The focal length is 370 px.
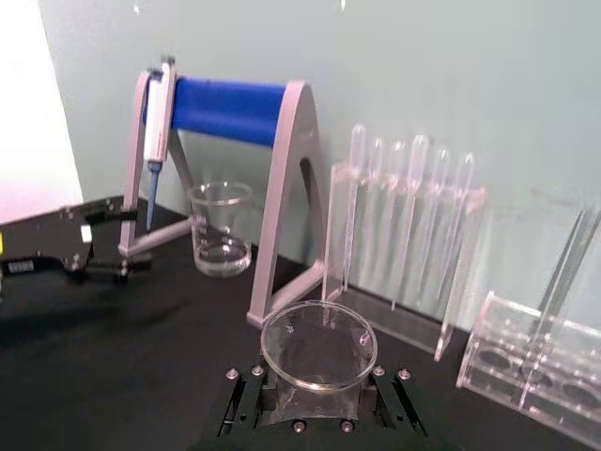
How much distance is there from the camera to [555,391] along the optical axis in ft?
1.160

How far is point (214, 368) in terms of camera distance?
0.381 metres

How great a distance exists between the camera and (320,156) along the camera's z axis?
446mm

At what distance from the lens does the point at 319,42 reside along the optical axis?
454mm

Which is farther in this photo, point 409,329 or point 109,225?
point 109,225

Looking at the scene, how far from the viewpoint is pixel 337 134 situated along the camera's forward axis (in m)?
0.479

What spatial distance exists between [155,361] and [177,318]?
72 millimetres

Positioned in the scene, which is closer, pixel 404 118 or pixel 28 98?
pixel 404 118

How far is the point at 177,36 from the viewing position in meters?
0.608

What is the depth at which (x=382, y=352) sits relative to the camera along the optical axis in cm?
40.7

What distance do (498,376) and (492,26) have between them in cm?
33.8

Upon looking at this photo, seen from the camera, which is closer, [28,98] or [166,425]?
[166,425]

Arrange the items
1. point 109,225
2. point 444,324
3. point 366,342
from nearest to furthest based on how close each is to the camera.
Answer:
point 366,342, point 444,324, point 109,225

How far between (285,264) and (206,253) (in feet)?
0.408

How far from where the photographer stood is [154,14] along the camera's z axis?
62.6 cm

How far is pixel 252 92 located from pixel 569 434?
0.456 metres

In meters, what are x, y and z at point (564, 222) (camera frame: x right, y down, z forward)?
(0.257, -0.004, 0.353)

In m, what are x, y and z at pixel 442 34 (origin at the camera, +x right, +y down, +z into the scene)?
(0.145, -0.192, 0.367)

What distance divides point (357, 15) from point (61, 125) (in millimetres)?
870

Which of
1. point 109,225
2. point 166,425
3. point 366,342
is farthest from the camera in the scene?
point 109,225

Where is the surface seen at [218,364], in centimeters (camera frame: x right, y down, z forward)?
(-8.4, 14.5, 38.7)

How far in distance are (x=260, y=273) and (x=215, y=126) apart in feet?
0.630

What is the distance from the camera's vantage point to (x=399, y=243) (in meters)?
0.461
